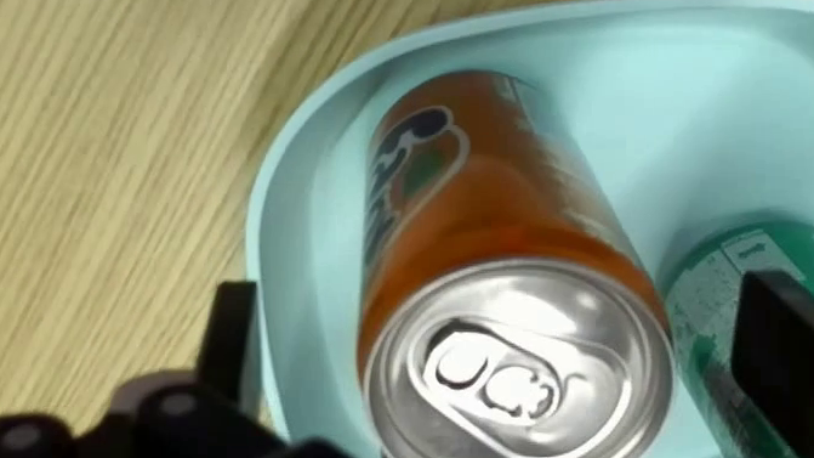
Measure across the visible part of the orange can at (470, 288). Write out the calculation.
Real size: about 4.9 cm
Edge pixels: (363, 296), (647, 276)
Size in pixels = sqrt((647 - 363)^2 + (296 - 276)^2) = 285 px
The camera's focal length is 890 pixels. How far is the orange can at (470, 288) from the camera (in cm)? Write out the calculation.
Depth = focal length * real size / size in pixels = 890 * 4.9 / 285 = 15.3 cm
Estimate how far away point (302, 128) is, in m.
0.22
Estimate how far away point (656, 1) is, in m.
0.20
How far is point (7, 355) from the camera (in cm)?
29.0
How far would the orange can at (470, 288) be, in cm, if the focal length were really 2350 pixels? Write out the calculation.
Depth = focal length * real size / size in pixels = 2350 * 4.9 / 285 = 40.4 cm
